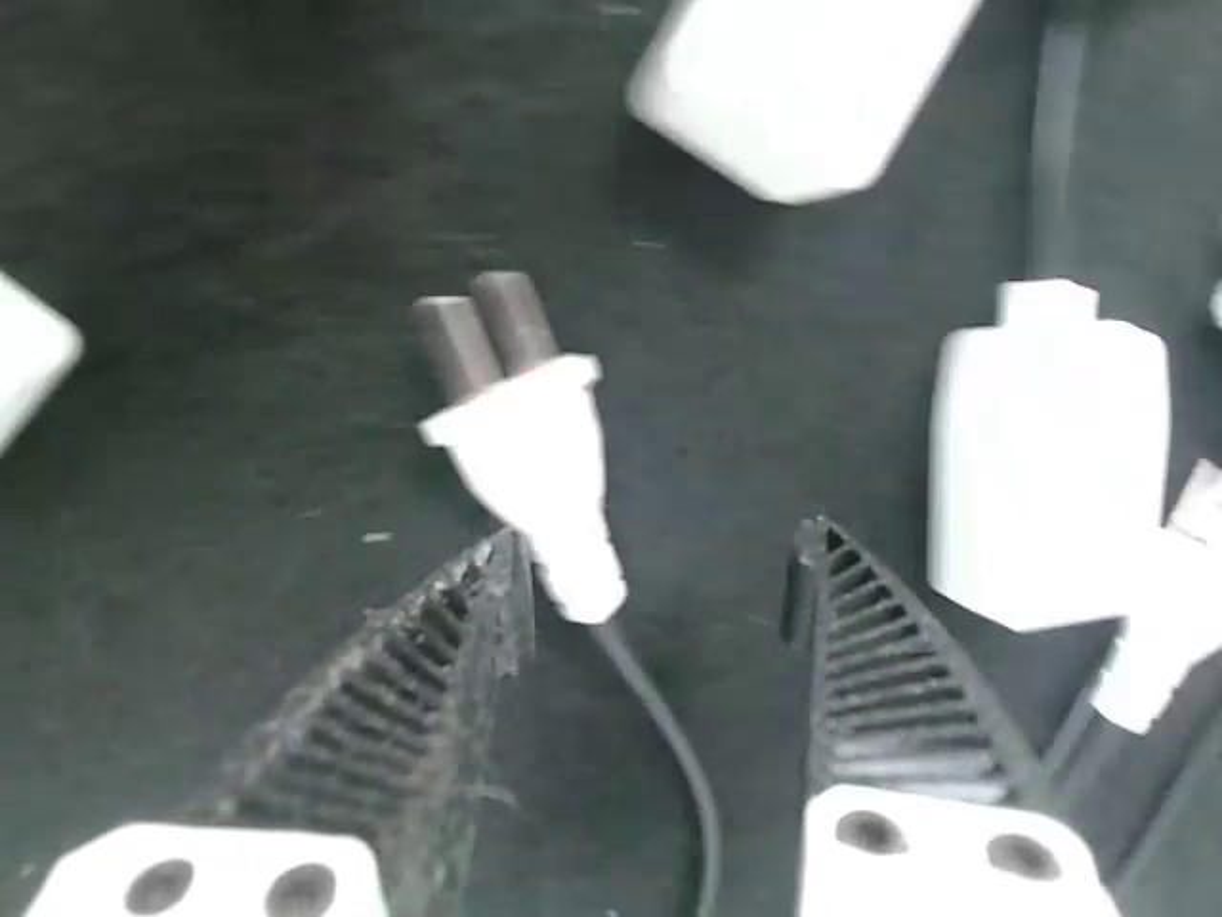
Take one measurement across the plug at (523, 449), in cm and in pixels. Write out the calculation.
Real size ≈ 2.1 cm
Edge pixels: (453, 458), (601, 441)
Size in pixels = √((601 − 453)² + (458 − 441)²) = 149 px
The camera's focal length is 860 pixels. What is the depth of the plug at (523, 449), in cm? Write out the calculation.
Distance = focal length × real size ÷ size in pixels = 860 × 2.1 ÷ 149 = 12.1 cm
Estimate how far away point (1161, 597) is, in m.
0.161
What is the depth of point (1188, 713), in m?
0.186
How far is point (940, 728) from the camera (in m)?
0.087
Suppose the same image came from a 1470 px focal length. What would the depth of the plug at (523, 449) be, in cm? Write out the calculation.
Distance = focal length × real size ÷ size in pixels = 1470 × 2.1 ÷ 149 = 20.7 cm
